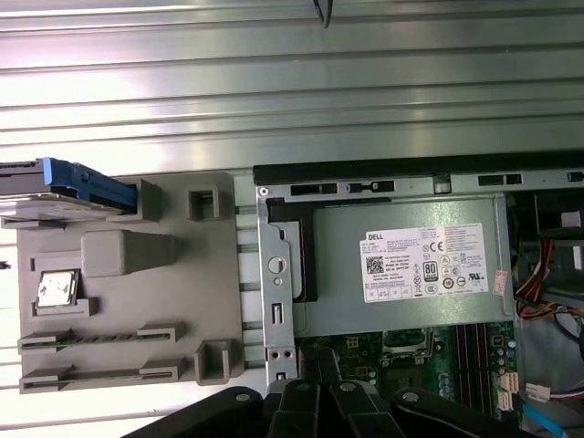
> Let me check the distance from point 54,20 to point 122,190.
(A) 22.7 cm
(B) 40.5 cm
A
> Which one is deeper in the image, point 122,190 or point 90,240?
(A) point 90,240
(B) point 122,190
B
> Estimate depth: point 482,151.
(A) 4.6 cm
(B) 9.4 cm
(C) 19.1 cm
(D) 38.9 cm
D
